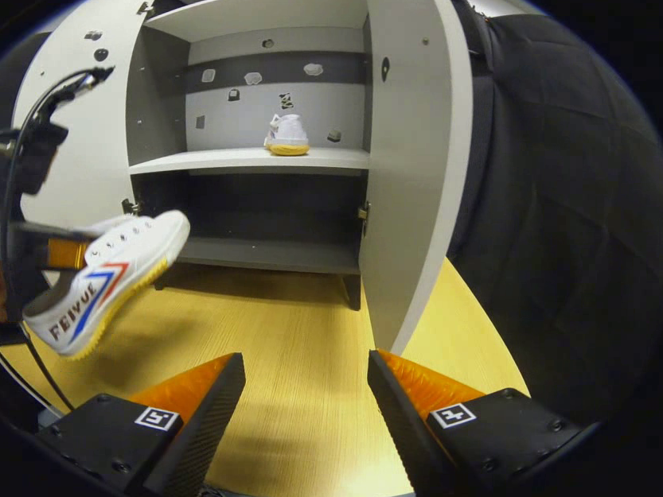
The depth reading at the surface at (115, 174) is 32.1 cm.
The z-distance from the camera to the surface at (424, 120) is 15.8 cm.
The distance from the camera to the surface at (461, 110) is 11.6 cm.
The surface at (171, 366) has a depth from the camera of 32.9 cm.
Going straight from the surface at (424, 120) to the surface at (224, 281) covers 56.8 cm.
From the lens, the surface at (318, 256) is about 47.6 cm away.
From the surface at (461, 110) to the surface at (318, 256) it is 39.1 cm.
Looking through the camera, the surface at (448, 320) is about 48.7 cm away.
